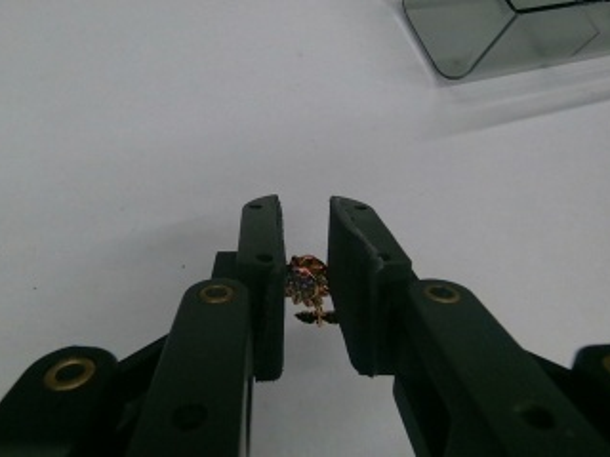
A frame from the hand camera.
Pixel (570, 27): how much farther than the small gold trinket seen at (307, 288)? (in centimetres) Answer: 6.8 cm
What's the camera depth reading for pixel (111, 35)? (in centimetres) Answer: 16.4 cm
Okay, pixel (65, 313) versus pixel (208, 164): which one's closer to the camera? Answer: Pixel (65, 313)
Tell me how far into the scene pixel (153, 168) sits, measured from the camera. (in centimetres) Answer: 14.7 cm
